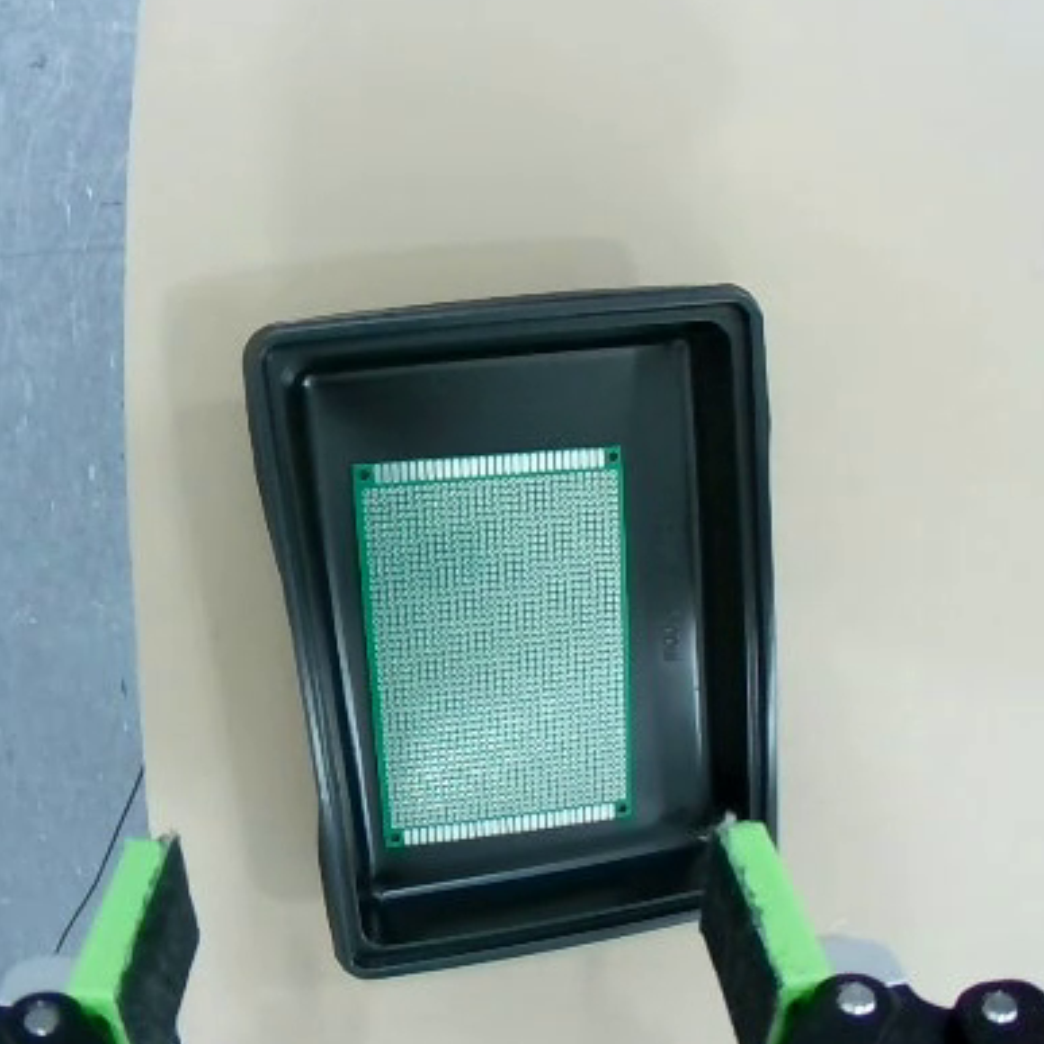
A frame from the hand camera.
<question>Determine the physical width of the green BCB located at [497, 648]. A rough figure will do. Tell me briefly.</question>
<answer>Probably around 78 mm.</answer>
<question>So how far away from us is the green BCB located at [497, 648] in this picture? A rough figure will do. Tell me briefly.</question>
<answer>Its depth is about 288 mm.</answer>
